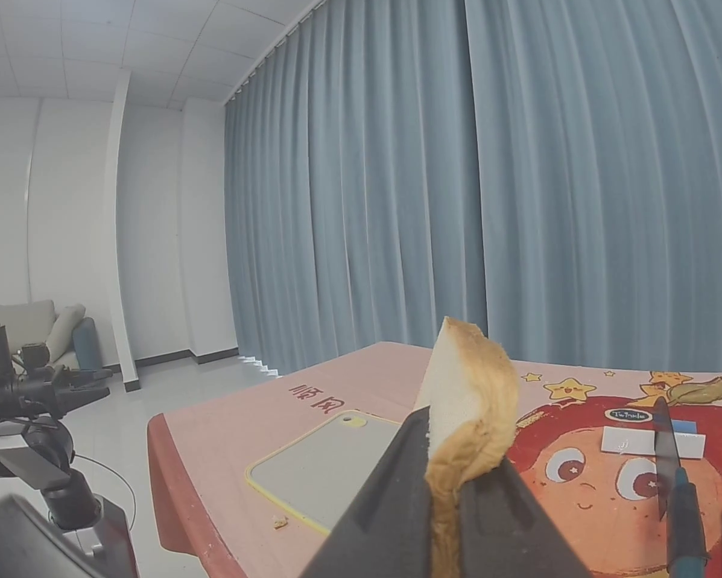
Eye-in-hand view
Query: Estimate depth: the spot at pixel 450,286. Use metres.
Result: 1.25 m
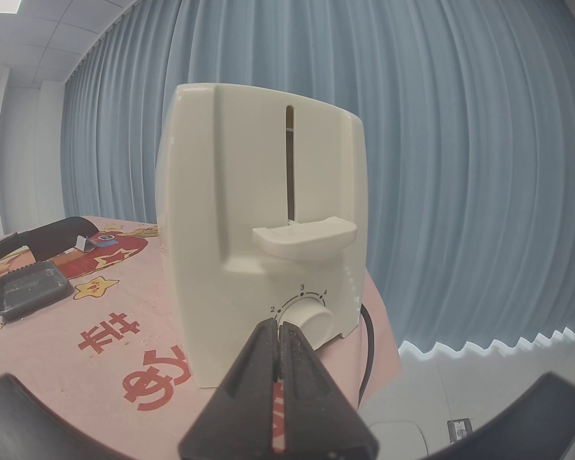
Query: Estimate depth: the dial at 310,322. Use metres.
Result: 0.10 m
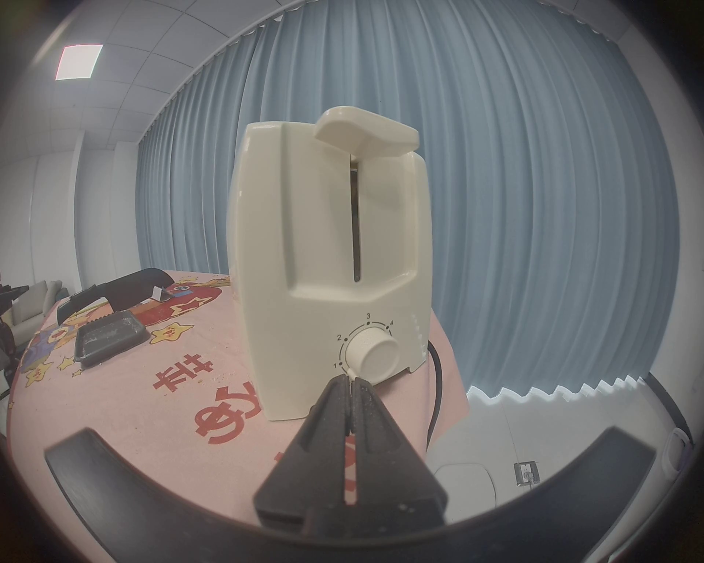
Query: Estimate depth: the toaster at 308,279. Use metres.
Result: 0.09 m
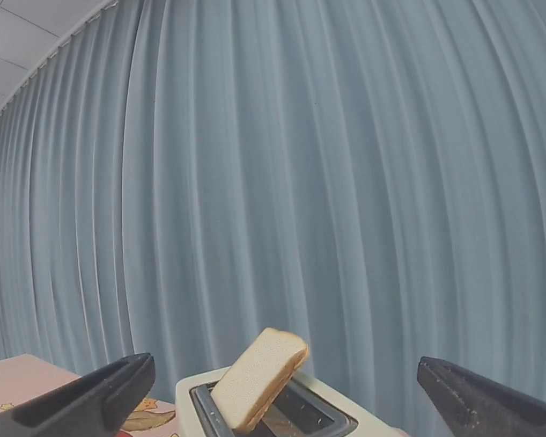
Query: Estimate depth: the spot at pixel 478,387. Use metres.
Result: 0.06 m
